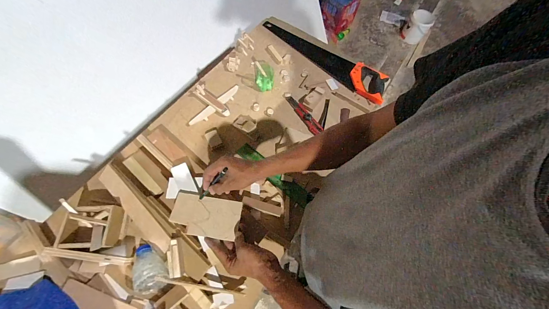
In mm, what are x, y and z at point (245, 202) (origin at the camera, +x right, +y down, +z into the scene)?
(-76, 123, 607)

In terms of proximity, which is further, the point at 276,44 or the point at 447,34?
the point at 447,34

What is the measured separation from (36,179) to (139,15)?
765 mm

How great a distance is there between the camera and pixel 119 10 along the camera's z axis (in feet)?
3.181

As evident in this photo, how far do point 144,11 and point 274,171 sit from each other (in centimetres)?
102.0

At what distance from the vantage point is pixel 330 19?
6.340 feet

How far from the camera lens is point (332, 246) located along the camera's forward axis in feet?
1.177

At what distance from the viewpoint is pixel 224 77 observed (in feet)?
2.623

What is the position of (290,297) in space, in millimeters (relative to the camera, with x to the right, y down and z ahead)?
(28, 249, 410)

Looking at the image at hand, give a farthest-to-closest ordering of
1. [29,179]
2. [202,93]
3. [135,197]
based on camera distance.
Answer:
[29,179] → [202,93] → [135,197]

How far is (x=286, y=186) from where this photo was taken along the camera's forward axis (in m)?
0.644

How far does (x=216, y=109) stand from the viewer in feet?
2.375

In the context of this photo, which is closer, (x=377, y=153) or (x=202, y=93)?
(x=377, y=153)

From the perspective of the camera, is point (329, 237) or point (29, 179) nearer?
point (329, 237)

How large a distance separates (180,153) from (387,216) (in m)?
0.544

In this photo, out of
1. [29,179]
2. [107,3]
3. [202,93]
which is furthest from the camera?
[107,3]

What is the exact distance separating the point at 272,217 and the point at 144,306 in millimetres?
333

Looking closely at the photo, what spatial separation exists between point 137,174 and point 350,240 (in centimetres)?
56.2

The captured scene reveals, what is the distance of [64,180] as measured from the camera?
89.3cm

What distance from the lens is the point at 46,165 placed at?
854mm

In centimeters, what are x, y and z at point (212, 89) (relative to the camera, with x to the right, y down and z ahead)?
(-20.3, -21.3, 77.4)

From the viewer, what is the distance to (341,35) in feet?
6.614

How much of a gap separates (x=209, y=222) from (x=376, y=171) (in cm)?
38.6
